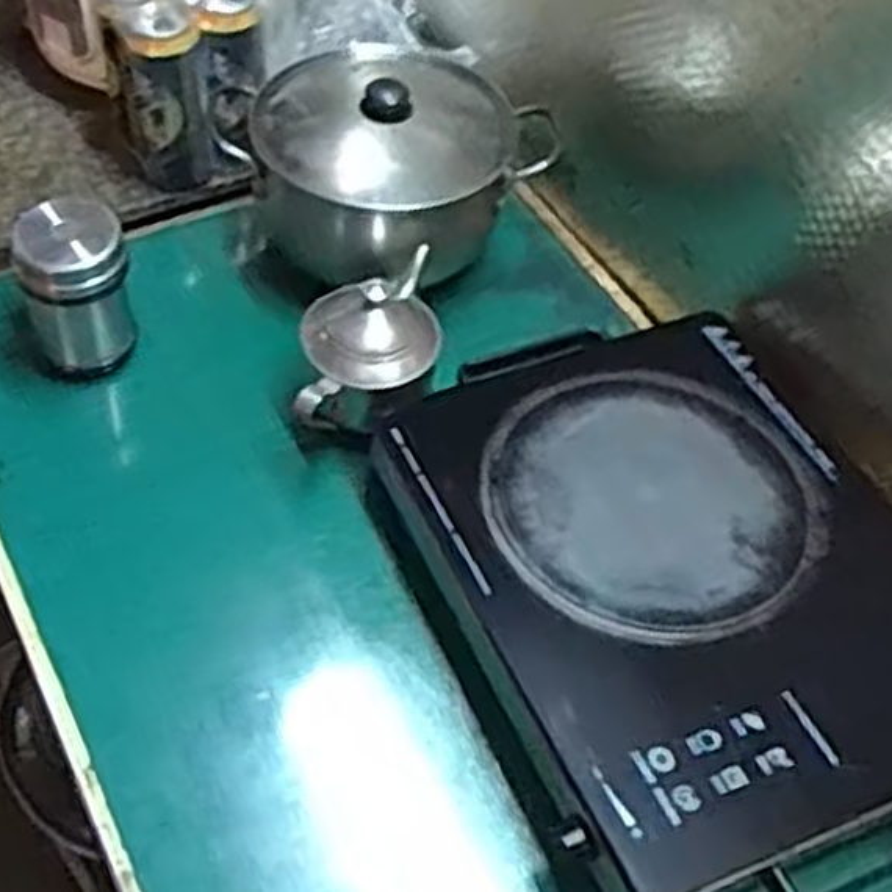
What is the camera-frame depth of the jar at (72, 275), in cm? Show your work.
Edge pixels: (52, 198), (97, 376)
Actual span parallel to the image plane ≈ 14.9 cm
Span in pixels = √((97 - 52)² + (376 - 198)²) = 184 px
Focal length ≈ 1180 px
Distance from the camera = focal length × actual span / span in pixels = 1180 × 14.9 / 184 = 95.6 cm
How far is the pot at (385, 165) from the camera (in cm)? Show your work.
Edge pixels: (215, 141), (559, 141)
Actual span parallel to the image plane ≈ 29.9 cm
Span in pixels = 559 - 215 = 344 px
Distance from the camera = focal length × actual span / span in pixels = 1180 × 29.9 / 344 = 102.6 cm
